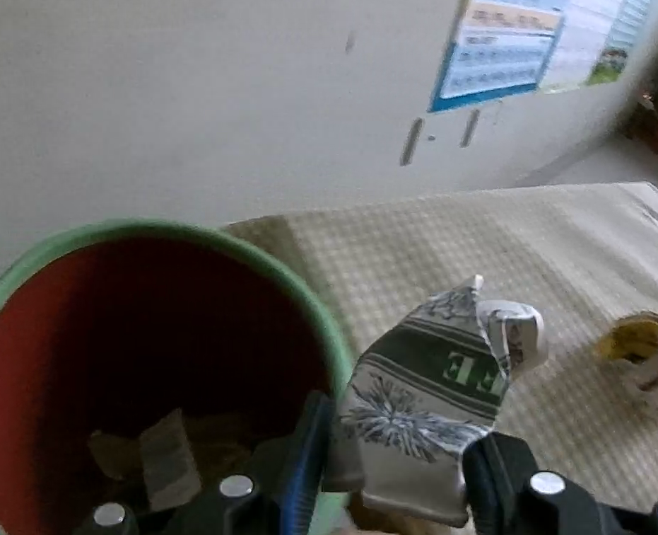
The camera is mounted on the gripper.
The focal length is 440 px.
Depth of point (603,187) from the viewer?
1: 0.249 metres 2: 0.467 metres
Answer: 2
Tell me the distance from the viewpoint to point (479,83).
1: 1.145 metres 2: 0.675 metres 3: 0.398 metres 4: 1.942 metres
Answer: 2
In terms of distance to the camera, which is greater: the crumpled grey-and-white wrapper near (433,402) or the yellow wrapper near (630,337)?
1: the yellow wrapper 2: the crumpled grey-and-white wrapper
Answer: 1
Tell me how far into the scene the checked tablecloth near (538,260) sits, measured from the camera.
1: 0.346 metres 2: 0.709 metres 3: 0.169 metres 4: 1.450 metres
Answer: 1
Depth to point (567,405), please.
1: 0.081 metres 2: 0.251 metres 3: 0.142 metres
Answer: 2
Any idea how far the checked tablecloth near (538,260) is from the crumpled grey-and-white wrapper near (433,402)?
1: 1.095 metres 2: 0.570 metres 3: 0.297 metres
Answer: 3
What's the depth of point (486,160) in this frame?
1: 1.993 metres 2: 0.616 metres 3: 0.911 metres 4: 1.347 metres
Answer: 3
